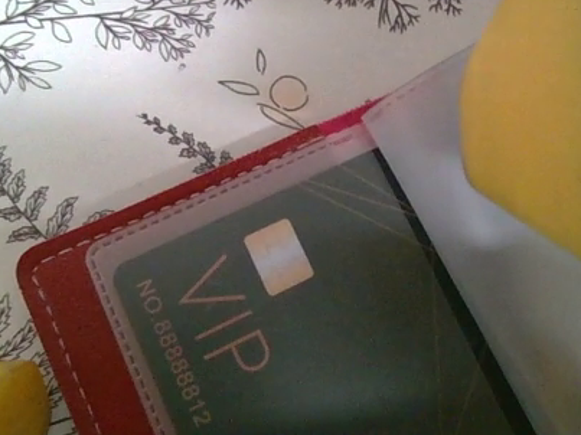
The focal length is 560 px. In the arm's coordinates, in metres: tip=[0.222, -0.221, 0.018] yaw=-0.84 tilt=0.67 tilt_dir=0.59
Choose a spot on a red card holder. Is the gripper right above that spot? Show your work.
Red card holder: at (95, 378)
Going straight down, the gripper lands at: (324, 383)
Offset right in the image ≈ -0.038 m
Offset up in the image ≈ 0.001 m
Image right, in the arm's axes = (cos(yaw), sin(yaw)) = (cos(-0.84), sin(-0.84)) = (0.667, -0.745)
Image up, in the arm's axes = (-sin(yaw), cos(yaw)) = (0.745, 0.667)
Move = offset right × image right + offset up × image up = -0.038 × (0.667, -0.745) + 0.001 × (0.745, 0.667) = (-0.025, 0.029) m
Goal = tip + move = (0.222, -0.221) + (-0.025, 0.029) = (0.197, -0.192) m
Length of the move = √((-0.025)² + 0.029²) = 0.038 m
Lined up (within 0.02 m)? 0.038 ≥ 0.02, so no
